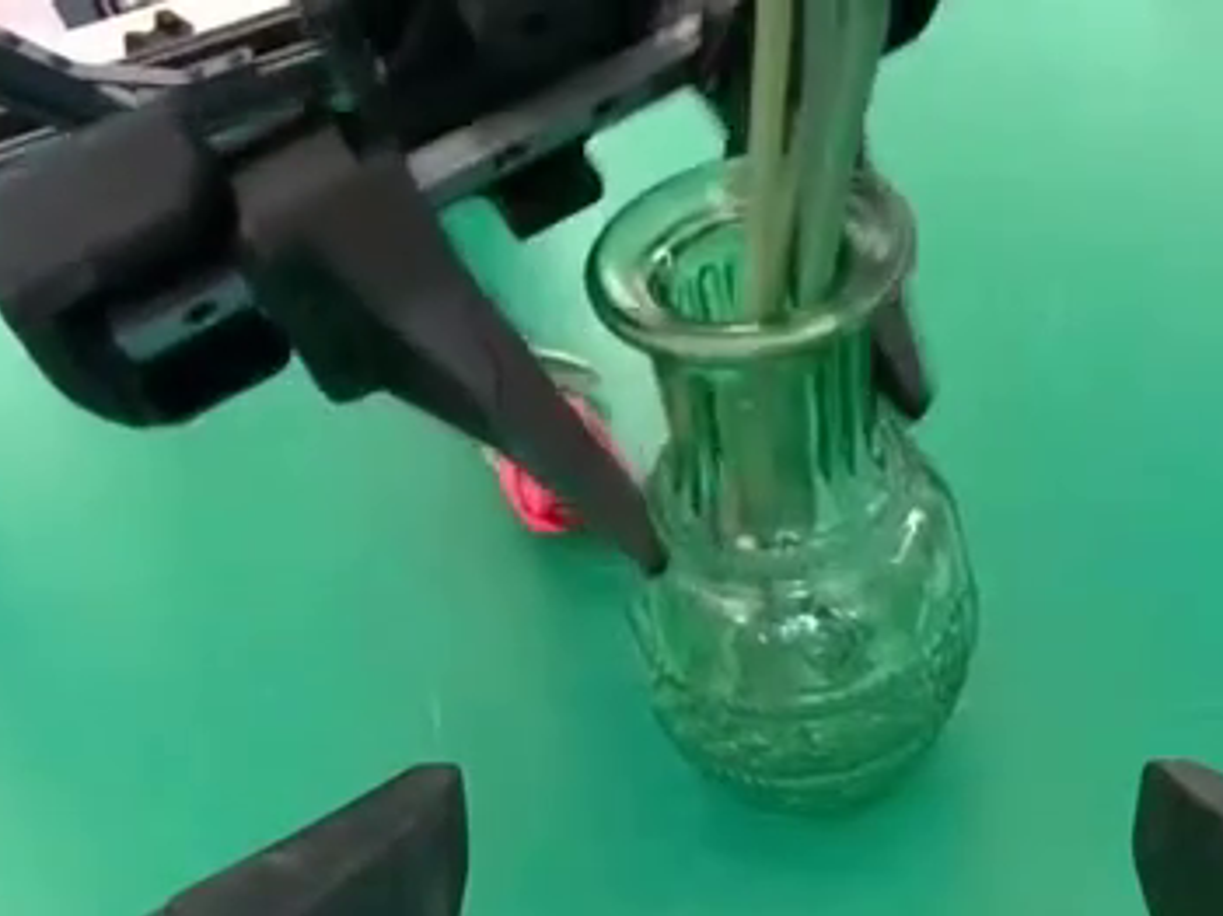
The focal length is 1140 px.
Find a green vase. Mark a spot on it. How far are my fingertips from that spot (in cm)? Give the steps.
Where the fingertips would meet: at (801, 811), depth ≈ 10.9 cm
Green vase: at (808, 610), depth ≈ 21.1 cm
Forward = object depth - fingertip depth = 21.1 - 10.9 = 10.2 cm
Right of the fingertips ≈ 1.1 cm
Down from the fingertips ≈ -2.0 cm
Total distance = sqrt(forward^2 + right^2 + down^2) = sqrt(10.2^2 + 1.1^2 + (-2.0)^2) = 10.5 cm
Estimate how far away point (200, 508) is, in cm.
36.3
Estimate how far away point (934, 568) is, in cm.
21.8
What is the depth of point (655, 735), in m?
0.277
